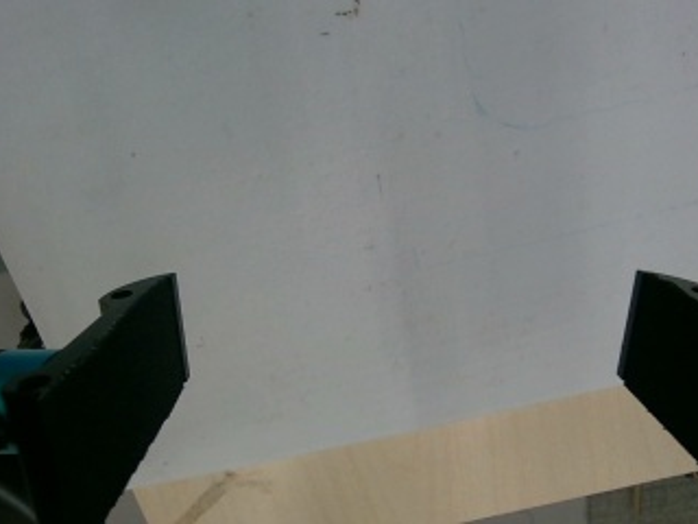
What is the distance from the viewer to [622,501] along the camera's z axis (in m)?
1.20

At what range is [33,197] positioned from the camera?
28.2 cm

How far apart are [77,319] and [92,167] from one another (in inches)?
3.98

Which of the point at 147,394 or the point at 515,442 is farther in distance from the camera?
the point at 515,442

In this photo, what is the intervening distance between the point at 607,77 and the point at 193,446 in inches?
14.36

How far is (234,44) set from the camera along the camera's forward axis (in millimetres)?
262

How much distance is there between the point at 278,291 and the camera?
12.10 inches

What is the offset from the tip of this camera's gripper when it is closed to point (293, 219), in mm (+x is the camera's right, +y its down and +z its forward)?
(-43, -32, 181)

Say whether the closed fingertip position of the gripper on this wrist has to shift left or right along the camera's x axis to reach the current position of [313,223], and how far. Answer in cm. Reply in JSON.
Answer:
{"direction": "left", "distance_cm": 3.1}

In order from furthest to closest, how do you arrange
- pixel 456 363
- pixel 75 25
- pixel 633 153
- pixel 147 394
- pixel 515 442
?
1. pixel 515 442
2. pixel 456 363
3. pixel 633 153
4. pixel 75 25
5. pixel 147 394

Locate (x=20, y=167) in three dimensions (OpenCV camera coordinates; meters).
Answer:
(-0.193, -0.056, 0.277)

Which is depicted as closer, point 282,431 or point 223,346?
point 223,346

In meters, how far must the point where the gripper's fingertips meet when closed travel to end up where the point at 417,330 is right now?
0.21

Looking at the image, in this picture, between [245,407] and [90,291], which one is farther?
[245,407]

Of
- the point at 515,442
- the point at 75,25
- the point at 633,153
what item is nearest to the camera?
the point at 75,25

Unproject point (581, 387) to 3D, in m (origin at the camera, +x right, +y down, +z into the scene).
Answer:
(0.168, 0.091, 0.342)

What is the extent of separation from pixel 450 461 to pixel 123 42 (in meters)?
0.37

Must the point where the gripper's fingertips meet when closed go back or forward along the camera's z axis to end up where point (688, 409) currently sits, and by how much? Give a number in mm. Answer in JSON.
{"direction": "back", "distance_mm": 30}

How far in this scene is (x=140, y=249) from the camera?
0.967 ft

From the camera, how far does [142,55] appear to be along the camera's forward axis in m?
0.26

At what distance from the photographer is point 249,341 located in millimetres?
318

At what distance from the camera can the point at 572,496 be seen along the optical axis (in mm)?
397

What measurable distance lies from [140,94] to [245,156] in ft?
0.22

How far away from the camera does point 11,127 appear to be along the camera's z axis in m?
0.27

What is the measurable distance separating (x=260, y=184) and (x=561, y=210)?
188mm

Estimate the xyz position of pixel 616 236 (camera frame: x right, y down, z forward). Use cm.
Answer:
(17.3, -1.6, 30.5)

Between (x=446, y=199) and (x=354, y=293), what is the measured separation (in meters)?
0.08
